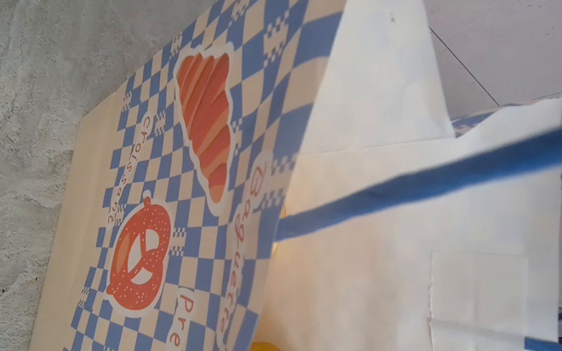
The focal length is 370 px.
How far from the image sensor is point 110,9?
323mm

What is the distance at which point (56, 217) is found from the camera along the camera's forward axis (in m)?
0.275

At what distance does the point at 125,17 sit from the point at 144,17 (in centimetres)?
1.9

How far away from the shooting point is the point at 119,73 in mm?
323

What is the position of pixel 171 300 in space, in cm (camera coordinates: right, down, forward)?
(-4.1, 4.4, 13.2)

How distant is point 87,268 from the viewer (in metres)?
0.201

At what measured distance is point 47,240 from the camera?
0.268 m

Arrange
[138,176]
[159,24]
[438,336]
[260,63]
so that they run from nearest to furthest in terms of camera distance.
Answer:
[260,63], [138,176], [438,336], [159,24]

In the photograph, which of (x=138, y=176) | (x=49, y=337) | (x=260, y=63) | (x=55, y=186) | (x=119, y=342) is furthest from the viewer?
(x=55, y=186)

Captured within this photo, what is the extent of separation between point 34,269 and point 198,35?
0.222 meters

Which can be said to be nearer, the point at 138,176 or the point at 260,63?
the point at 260,63

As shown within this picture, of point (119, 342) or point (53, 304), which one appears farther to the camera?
point (53, 304)

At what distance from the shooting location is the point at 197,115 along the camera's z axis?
14.9 cm

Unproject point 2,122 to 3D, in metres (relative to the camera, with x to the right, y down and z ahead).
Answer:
(-0.211, -0.039, 0.257)

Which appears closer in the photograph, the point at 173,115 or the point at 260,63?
the point at 260,63

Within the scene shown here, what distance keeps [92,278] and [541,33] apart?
0.598 metres

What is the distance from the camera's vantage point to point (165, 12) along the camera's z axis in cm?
35.9

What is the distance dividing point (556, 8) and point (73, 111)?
545mm

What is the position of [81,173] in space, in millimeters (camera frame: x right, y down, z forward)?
(-151, -2, 262)

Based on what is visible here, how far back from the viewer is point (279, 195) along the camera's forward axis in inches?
3.28

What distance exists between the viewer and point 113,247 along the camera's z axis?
0.591ft

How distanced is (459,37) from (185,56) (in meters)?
0.511

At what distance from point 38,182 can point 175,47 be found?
0.580ft
